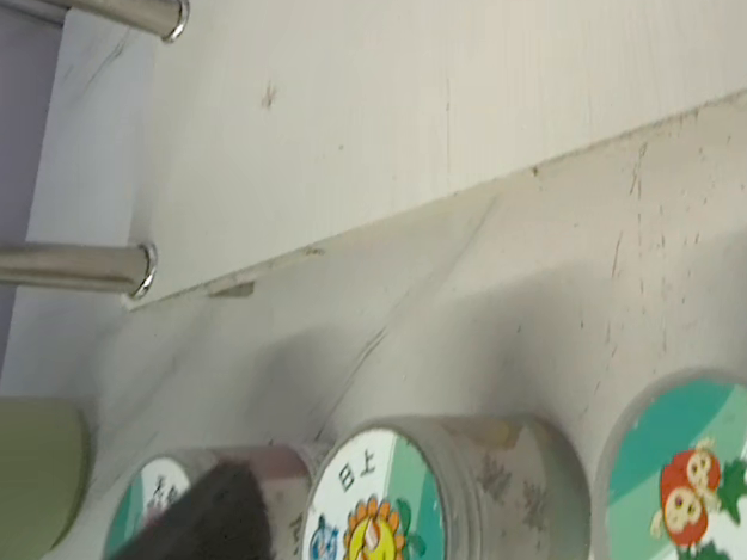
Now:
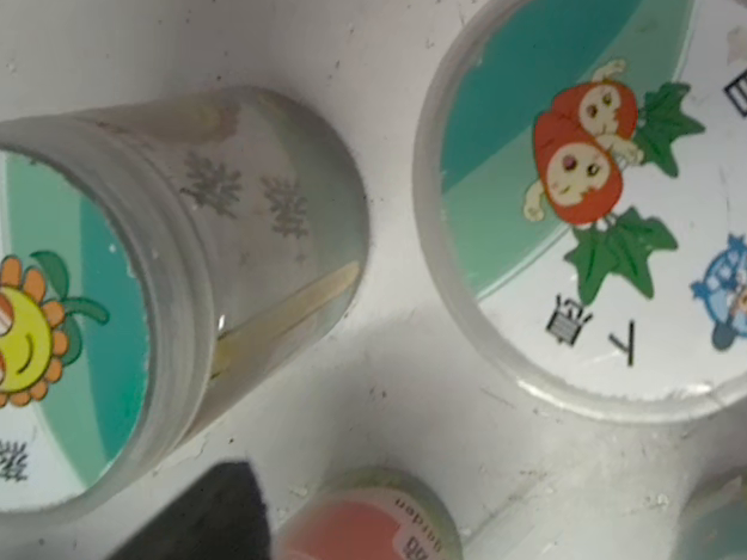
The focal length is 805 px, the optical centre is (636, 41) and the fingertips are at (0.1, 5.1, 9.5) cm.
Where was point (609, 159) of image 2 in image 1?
[701, 503]
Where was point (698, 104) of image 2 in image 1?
out of view
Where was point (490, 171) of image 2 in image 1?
[634, 497]
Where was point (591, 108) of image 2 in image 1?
[693, 466]
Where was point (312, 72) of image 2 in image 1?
[570, 410]
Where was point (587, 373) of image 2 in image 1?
out of view
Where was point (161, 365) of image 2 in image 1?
out of view
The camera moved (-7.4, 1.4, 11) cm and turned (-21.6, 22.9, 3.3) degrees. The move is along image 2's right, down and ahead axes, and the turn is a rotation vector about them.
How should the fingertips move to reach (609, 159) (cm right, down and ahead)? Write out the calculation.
Same point in image 1: (701, 503)
Lens distortion: small
Corrected for the turn = (701, 503) rotated by (21.6, -22.9, -3.3) degrees = (396, 170)
Shift in x = 396 - 609 = -213 px
Pixels from centre = 396 - 636 = -240 px
Depth = (focal length * move right - pixels from centre * move ahead) / shift = (805 * (-7.4) - (-240) * 11) / (-213) = (-5957 - (-2640)) / (-213) = -3317 / (-213) = 15.6 cm
Right of the camera: about -0.5 cm
Down from the camera: about 2.1 cm
From the fingertips = (right, down, depth) - fingertips = (-0.5, 2.1, 15.6) - (0.1, 5.1, 9.5) = (-0.6, -3.0, 6.1) cm
Would the fingertips close on that exact spot? no
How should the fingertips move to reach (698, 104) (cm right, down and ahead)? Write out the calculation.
Same point in image 1: out of view, so can't triangulate
Depth: about 14.7 cm
Right of the camera = (x - centre x) * depth / focal length = (698 - 636) * 14.7 / 805 = 1.1 cm
Down from the camera = (y - centre y) * depth / focal length = (104 - 41) * 14.7 / 805 = 1.2 cm
From the fingertips = (right, down, depth) - fingertips = (1.1, 1.2, 14.7) - (0.1, 5.1, 9.5) = (1.0, -3.9, 5.2) cm
Would the fingertips close on that exact spot? no
